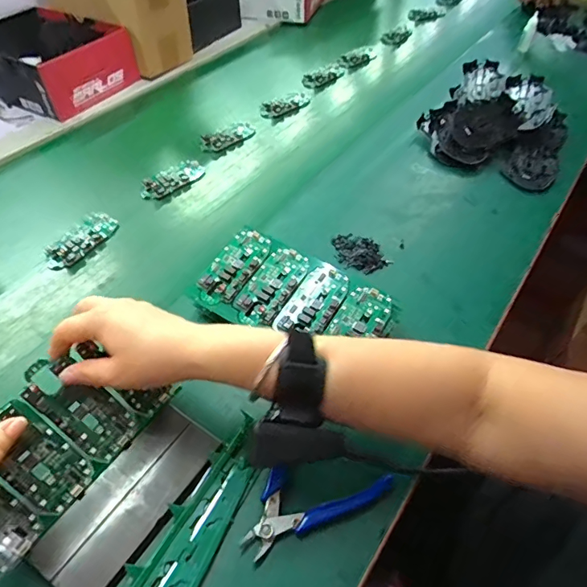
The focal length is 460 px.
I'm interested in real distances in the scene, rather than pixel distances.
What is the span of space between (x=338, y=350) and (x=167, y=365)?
0.409 ft

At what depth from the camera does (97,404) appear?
0.384 meters

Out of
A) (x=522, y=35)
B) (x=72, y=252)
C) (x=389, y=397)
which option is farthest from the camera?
(x=522, y=35)

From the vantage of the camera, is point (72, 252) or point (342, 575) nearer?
point (342, 575)

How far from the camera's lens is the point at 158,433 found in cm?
41.0

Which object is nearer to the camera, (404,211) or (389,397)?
(389,397)

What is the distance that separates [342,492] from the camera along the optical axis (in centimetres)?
38.2

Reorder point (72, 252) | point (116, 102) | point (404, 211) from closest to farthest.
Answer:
point (72, 252) → point (404, 211) → point (116, 102)

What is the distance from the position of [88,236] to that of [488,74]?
66.2 cm

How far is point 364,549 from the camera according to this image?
350 millimetres

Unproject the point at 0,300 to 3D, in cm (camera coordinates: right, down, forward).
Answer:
(-33.0, 0.8, 52.0)

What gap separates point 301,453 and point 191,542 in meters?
0.111

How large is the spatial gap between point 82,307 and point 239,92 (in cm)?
76.5

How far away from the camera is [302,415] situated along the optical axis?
339 mm

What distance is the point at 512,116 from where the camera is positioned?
72.7cm

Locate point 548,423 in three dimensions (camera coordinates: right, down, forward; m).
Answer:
(0.157, 0.080, 0.284)

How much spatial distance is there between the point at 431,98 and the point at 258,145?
1.079 feet

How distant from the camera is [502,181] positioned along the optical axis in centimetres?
65.7

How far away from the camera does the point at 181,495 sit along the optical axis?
1.221 ft

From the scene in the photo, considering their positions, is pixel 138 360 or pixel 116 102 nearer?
pixel 138 360

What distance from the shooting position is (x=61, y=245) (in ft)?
1.830

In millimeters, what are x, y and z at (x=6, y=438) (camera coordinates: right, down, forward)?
(-200, 101, 322)

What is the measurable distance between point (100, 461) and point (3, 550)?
0.082 meters
